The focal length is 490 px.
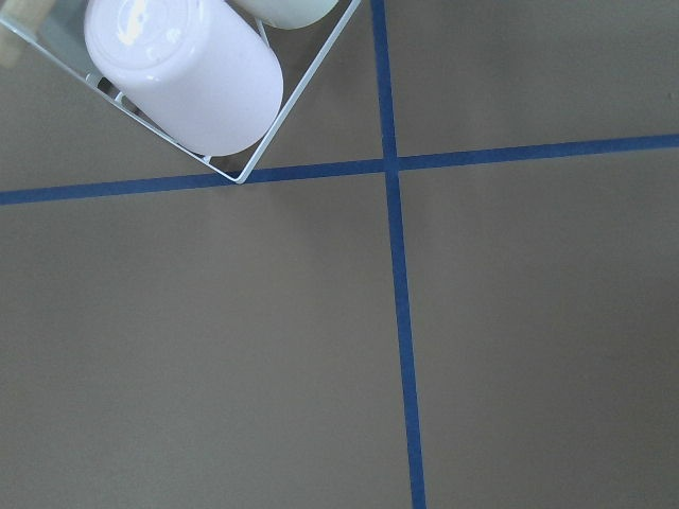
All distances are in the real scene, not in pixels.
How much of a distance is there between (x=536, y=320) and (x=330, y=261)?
15.5 cm

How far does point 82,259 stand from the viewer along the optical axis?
365 millimetres

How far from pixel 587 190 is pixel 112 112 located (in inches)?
13.82

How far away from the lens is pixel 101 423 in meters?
0.365

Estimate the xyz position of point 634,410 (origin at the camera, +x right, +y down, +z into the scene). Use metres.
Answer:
(0.213, 0.111, 0.354)

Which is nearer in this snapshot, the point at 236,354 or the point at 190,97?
the point at 190,97

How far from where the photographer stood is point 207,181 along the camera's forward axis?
36.3 cm

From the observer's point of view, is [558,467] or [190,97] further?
[558,467]

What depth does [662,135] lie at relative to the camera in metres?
0.355

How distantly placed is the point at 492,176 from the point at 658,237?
0.415 ft

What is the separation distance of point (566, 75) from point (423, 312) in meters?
0.200

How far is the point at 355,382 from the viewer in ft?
1.181

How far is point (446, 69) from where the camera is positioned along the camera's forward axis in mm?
359

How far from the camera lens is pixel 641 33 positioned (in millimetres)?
355

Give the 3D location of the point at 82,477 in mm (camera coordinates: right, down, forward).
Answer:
(-191, 164, 365)

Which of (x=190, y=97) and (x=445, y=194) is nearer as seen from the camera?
(x=190, y=97)

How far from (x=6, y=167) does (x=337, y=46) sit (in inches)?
10.33

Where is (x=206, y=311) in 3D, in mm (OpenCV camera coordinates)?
(-98, 40, 363)

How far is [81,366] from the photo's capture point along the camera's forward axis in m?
0.365

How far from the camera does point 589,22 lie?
35.6 cm

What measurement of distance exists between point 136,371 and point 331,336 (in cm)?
14.7
